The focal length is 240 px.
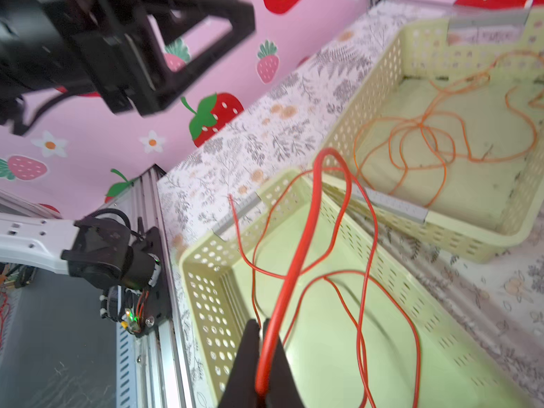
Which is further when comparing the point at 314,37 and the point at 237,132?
the point at 314,37

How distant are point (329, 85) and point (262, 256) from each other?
1.210 ft

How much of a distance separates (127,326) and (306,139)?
0.433 m

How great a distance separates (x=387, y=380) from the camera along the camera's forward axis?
245 millimetres

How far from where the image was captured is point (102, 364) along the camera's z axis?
0.384 meters

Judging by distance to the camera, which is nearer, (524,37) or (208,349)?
(208,349)

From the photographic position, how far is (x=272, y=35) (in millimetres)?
569

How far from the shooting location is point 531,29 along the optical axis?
29.8 centimetres

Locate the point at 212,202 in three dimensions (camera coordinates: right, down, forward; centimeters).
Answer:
(-12.4, -0.3, 47.7)

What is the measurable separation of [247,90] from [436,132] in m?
0.453

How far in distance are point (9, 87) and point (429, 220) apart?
0.335 metres

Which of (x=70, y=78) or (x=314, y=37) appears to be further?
(x=314, y=37)

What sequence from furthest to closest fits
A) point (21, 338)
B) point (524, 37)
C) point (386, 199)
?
point (21, 338), point (524, 37), point (386, 199)

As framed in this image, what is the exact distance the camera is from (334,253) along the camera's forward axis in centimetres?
32.5

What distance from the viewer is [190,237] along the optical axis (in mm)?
453

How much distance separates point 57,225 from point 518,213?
52.9 centimetres

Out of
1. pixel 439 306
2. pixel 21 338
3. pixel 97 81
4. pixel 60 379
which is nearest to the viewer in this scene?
pixel 97 81

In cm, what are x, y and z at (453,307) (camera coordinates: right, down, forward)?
(18.7, 10.1, 25.5)

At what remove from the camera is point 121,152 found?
581 mm

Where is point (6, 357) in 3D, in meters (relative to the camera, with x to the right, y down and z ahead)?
(-0.580, 0.313, 0.487)

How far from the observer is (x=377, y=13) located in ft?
1.829

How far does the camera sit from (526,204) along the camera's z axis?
0.213m

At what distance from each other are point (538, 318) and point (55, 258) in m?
0.538
